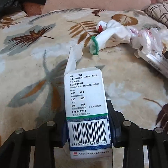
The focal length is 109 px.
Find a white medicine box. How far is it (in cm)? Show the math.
Position in the image: (85, 91)
Edges: (65, 103), (105, 99)
Span in the image = sqrt((105 - 65)^2 + (103 - 99)^2) = 40 px
True span: about 3.3 cm
Depth = focal length * true span / span in the image = 109 * 3.3 / 40 = 9.0 cm
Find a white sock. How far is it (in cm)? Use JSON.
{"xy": [107, 37], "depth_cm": 17.2}
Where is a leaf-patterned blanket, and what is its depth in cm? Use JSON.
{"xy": [1, 63], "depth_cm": 16.9}
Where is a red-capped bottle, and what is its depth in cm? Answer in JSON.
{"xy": [101, 26], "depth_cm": 24.3}
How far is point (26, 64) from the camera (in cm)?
17.3
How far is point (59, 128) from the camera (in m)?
0.074
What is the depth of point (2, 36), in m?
0.234
